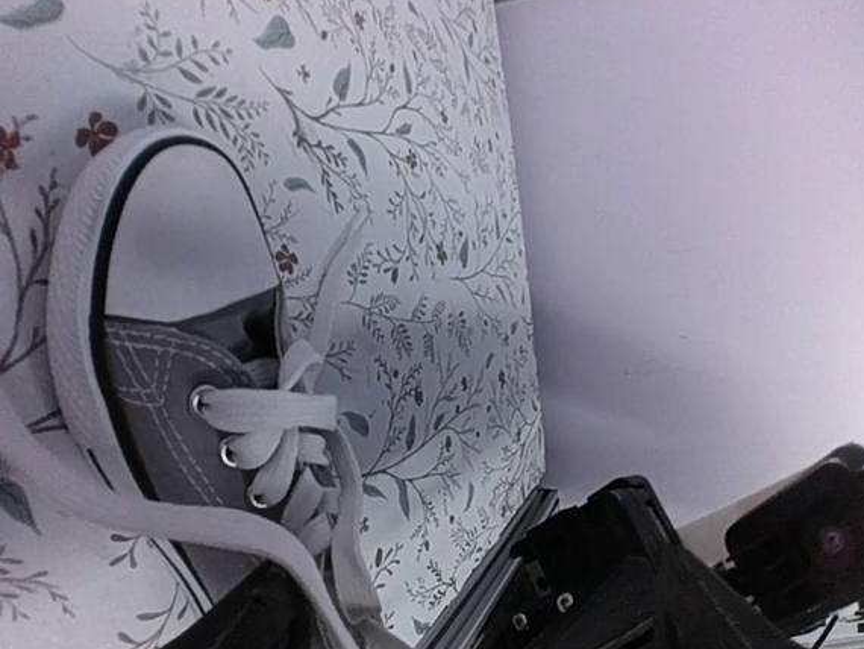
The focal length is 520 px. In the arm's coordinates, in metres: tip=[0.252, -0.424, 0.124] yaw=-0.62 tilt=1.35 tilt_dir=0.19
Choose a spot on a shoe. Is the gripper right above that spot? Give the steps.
Shoe: at (193, 408)
Where the gripper would land: (223, 544)
Gap right in the picture ≈ -0.014 m
Gap up in the picture ≈ 0.035 m
Picture right, in the arm's axes = (cos(yaw), sin(yaw)) = (cos(-0.62), sin(-0.62)) = (0.814, -0.581)
Picture up, in the arm's axes = (-sin(yaw), cos(yaw)) = (0.581, 0.814)
Move = gap right × picture right + gap up × picture up = -0.014 × (0.814, -0.581) + 0.035 × (0.581, 0.814) = (0.009, 0.037) m
Target = tip + move = (0.252, -0.424) + (0.009, 0.037) = (0.261, -0.387) m
Distance to move = √(0.009² + 0.037²) = 0.038 m
Lined up (within 0.02 m)? 0.038 ≥ 0.02, so no
